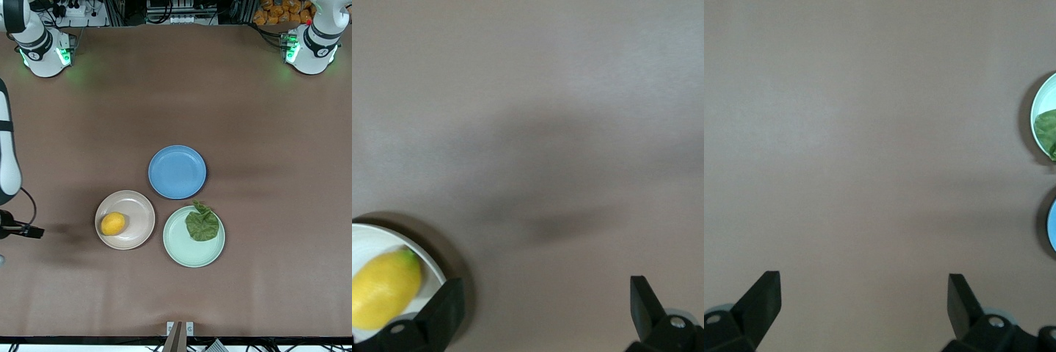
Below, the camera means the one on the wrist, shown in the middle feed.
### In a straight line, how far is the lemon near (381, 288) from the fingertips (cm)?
approx. 21.8 cm

